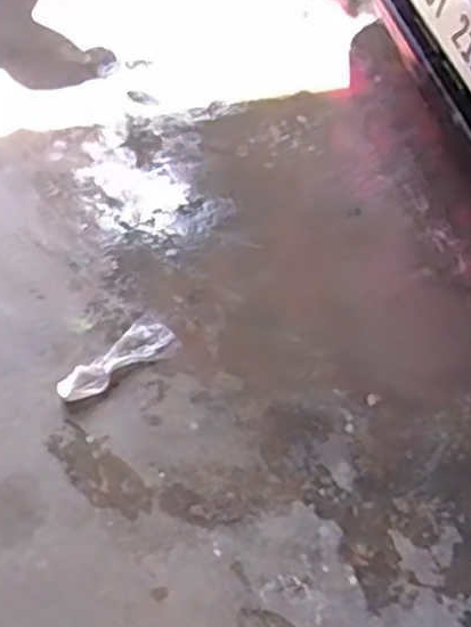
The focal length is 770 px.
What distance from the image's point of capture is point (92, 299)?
185.4 centimetres

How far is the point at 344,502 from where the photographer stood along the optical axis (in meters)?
1.642

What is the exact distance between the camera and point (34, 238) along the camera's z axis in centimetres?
194.1

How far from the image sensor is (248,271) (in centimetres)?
193.0

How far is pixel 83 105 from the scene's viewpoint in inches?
88.27

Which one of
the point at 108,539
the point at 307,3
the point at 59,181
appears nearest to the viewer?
the point at 108,539

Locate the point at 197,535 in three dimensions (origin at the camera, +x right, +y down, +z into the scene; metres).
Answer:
(-0.076, 0.452, 1.547)

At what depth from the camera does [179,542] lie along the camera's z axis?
153.5cm

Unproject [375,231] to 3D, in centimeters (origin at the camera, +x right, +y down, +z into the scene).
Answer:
(37.6, -21.7, 211.8)

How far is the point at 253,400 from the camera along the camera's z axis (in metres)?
1.756

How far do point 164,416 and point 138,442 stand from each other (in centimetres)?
8.9

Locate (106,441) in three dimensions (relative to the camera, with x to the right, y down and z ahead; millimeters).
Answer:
(-277, 276, 1638)

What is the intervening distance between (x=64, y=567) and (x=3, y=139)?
123.5 centimetres

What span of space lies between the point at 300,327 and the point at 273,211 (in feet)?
1.379

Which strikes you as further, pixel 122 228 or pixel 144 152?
pixel 144 152

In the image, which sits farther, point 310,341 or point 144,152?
point 144,152

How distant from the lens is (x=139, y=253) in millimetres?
1946

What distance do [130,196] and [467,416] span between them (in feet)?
3.339

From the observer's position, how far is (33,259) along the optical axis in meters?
1.905

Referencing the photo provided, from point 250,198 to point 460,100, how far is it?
596 millimetres

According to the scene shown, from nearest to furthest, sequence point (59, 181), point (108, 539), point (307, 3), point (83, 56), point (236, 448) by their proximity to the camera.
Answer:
1. point (108, 539)
2. point (236, 448)
3. point (59, 181)
4. point (83, 56)
5. point (307, 3)

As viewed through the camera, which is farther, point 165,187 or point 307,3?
point 307,3
